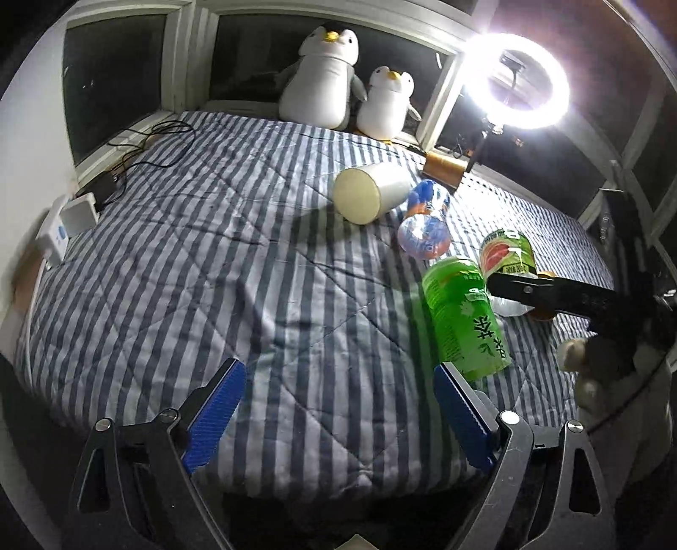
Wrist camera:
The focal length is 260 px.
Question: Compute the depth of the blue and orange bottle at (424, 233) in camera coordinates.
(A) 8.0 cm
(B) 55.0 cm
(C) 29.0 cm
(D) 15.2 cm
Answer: C

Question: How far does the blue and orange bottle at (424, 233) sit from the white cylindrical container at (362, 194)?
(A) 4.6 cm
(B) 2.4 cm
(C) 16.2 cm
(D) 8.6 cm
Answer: D

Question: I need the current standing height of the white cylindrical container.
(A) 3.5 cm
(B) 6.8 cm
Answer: B

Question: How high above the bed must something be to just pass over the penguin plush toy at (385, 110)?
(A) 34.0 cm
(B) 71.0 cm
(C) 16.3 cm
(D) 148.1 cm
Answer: C

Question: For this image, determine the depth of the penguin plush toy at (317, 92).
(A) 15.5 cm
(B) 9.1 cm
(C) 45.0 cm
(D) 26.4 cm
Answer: C

